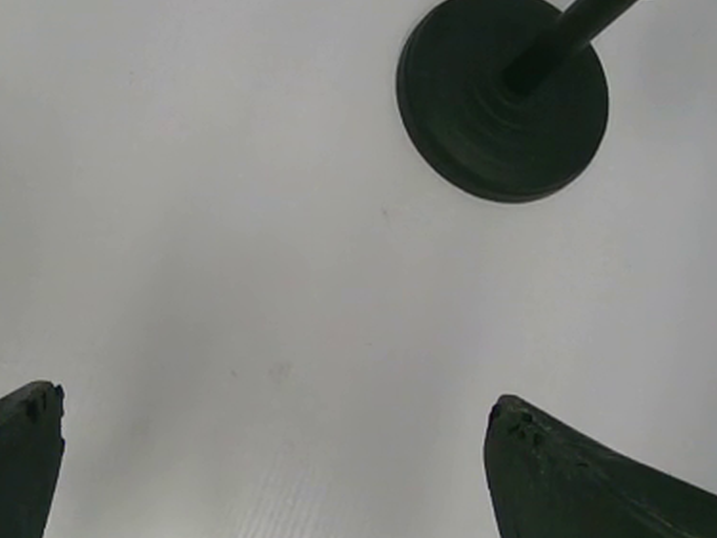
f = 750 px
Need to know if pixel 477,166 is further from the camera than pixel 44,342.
yes
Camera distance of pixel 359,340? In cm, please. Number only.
33.8
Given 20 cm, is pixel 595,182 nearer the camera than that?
no
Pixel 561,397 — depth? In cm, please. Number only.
36.2
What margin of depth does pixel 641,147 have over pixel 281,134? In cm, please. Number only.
6.1
